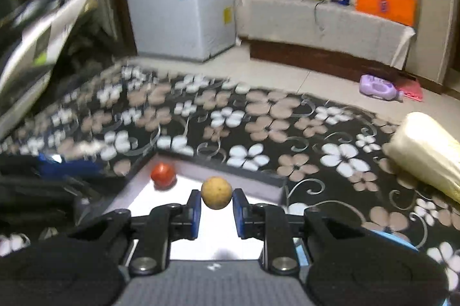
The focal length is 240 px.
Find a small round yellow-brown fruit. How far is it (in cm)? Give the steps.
Location: (216, 192)
Edge pixels: (216, 176), (216, 209)
Size in pixels = 209 - 176 = 33 px
Physical size ≈ 2.1 cm
Distance = focal length · physical size / size in pixels = 240 · 2.1 / 33 = 15.3 cm
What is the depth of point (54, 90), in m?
0.957
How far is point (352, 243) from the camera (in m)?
0.058
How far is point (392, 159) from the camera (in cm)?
28.4
